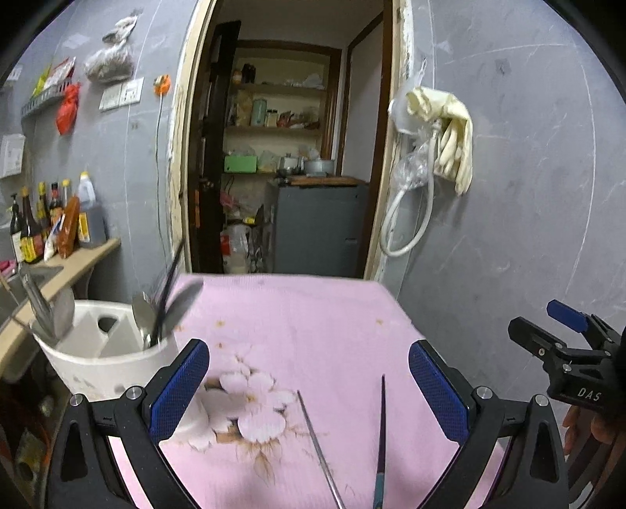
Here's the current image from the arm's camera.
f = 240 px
**Question:** Distance of the dark chopstick at (380, 439) relative to the pink cloth at (313, 333)?
**Answer:** Roughly 19.1 cm in a straight line.

**Question:** Distance of the grey cabinet at (317, 227) relative to the silvery chopstick at (319, 450)?
**Answer:** Roughly 103.1 cm in a straight line.

**Question:** Distance of the point at (250, 104) relative to the point at (364, 311)?
**Answer:** Roughly 189.4 cm in a straight line.

**Question:** Distance of the point at (364, 141) relative to the point at (172, 232)?
**Answer:** Roughly 117.0 cm in a straight line.

**Question:** Distance of the point at (442, 183) relative to the point at (308, 361)?
**Answer:** Roughly 67.7 cm in a straight line.

**Question:** What distance is the silvery chopstick at (319, 450) from the camera at?
**Answer:** About 19.4 cm.

